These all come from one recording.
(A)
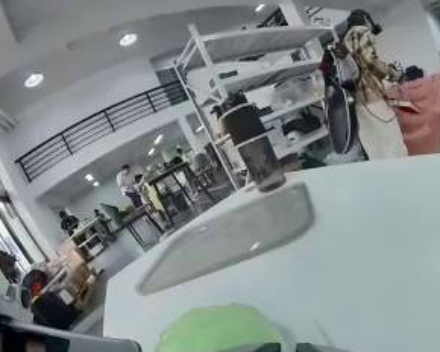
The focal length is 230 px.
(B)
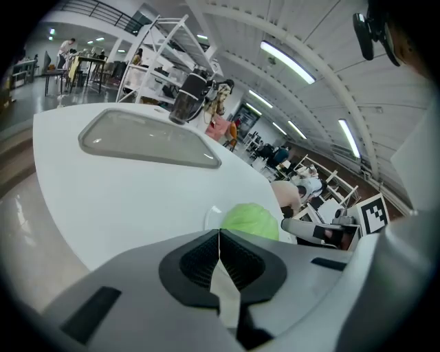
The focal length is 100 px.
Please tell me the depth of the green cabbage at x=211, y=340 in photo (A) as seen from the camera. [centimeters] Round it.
12 cm from the camera.
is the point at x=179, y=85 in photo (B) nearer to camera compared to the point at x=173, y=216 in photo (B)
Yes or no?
No.
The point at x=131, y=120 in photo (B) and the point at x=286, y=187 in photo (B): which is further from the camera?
The point at x=286, y=187 in photo (B), by depth.
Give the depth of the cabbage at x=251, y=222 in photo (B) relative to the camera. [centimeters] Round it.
Roughly 12 cm.
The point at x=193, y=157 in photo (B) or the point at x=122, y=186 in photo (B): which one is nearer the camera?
The point at x=122, y=186 in photo (B), by the look of it.
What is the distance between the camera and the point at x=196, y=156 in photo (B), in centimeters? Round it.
Depth: 29 cm.
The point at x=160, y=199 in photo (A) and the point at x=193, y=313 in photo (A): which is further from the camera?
The point at x=160, y=199 in photo (A) is the farther one.
